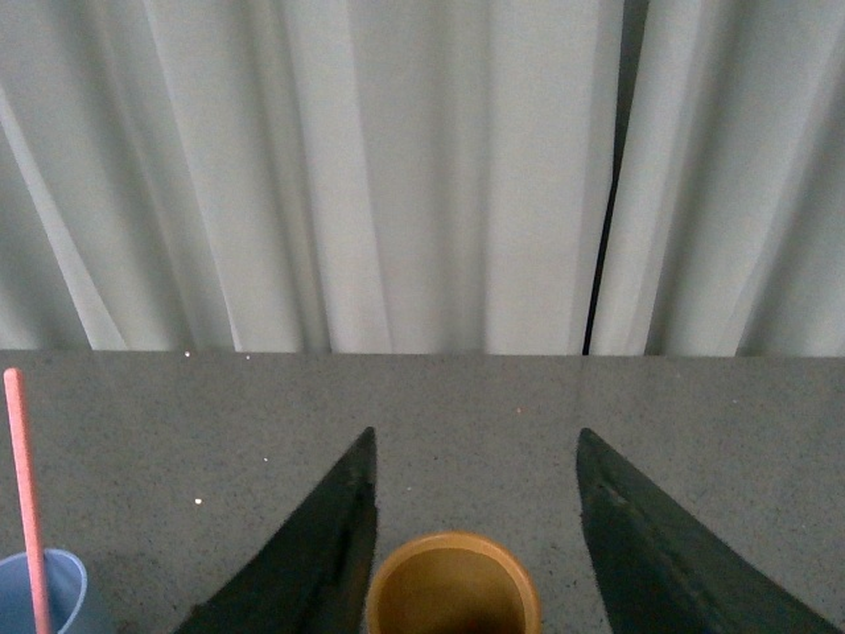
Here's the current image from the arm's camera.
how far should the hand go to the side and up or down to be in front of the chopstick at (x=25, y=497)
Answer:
left 0.230 meters; down 0.160 meters
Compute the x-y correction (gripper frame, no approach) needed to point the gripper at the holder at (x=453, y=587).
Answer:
right 0.009 meters; down 0.204 meters
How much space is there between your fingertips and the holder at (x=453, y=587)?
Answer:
0.229 meters
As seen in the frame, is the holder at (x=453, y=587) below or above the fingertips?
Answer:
below
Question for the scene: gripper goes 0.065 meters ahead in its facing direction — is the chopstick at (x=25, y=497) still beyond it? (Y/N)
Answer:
Y
